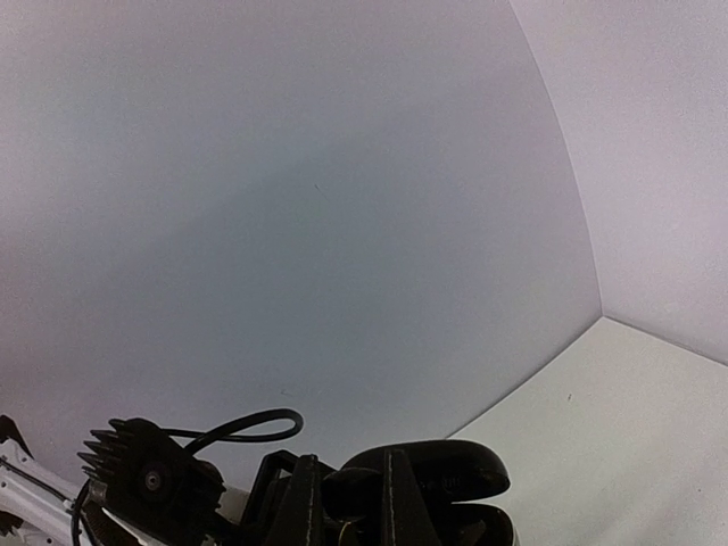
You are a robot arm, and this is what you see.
How far does the spot at pixel (315, 291) lie from the point of view of this shot? (Unit: cm) Round it. Digits only.
Answer:
48
What is the distance between the camera and the spot at pixel (358, 315)? (Unit: cm) Round it. Digits only.
Answer:
50
Estimate how far the spot at pixel (34, 174) lies from the spot at pixel (315, 291) in the physical scene. (Unit: cm) Round it. Digits only.
Answer:
38
From where the camera stands, is the spot at pixel (439, 348) or the spot at pixel (110, 138) closer?
Answer:
spot at pixel (110, 138)
